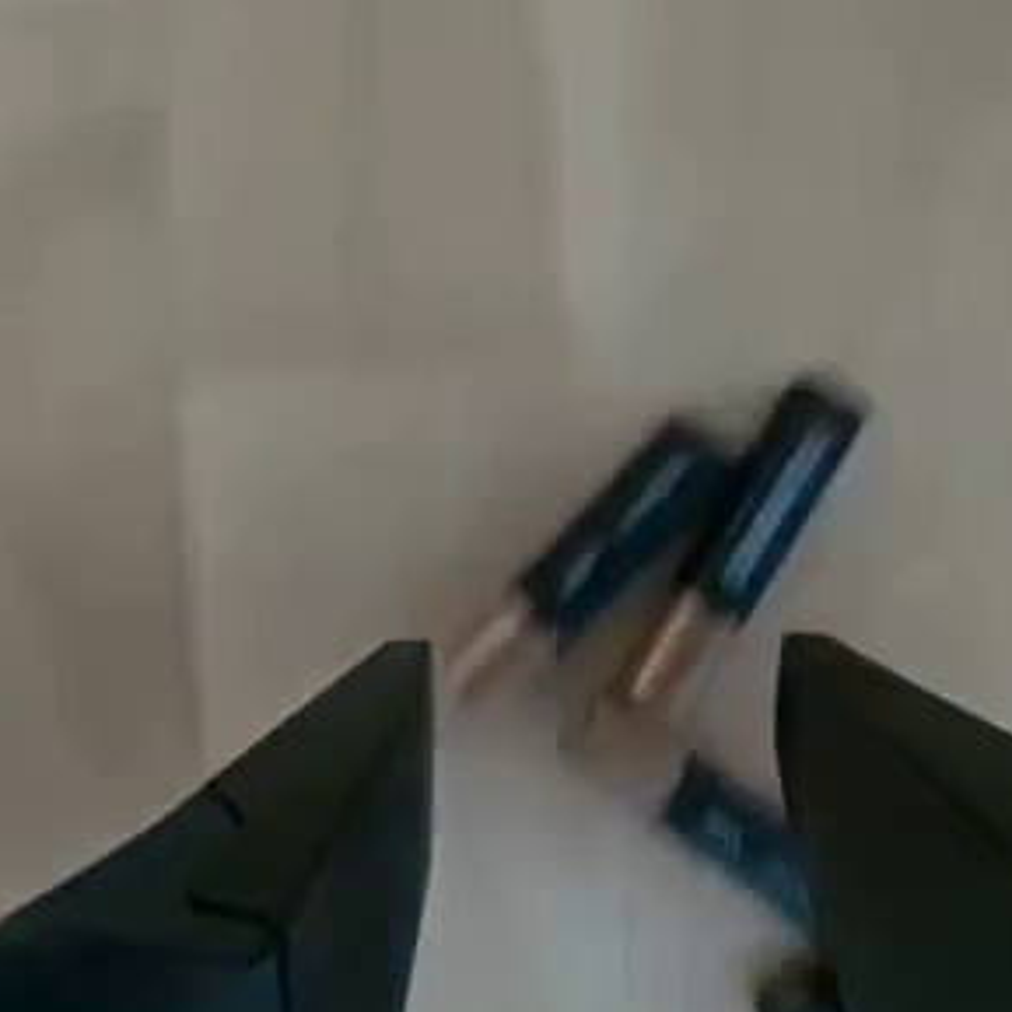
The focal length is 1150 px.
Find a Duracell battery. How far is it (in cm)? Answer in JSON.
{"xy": [660, 495], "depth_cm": 13.4}
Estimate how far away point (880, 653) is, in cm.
14.2
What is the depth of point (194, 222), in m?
0.136
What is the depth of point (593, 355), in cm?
13.9
